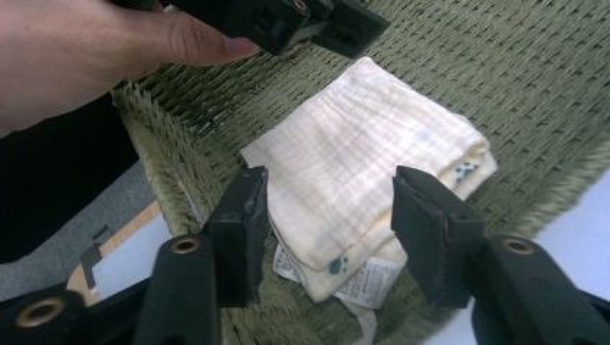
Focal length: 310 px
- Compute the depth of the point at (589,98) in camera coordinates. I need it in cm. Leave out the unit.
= 21.5
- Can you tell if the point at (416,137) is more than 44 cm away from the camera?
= no
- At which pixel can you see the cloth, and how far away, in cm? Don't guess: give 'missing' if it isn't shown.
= (360,157), 22.4 cm
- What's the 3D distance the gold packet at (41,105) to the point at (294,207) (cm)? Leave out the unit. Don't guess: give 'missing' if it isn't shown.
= missing
